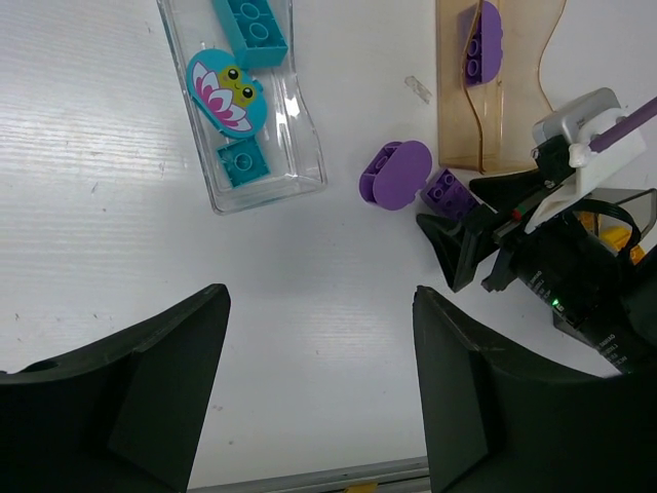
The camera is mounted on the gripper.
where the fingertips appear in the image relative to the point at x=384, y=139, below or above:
below
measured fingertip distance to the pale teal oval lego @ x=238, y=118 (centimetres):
18.1
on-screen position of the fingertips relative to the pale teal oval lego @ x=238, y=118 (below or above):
below
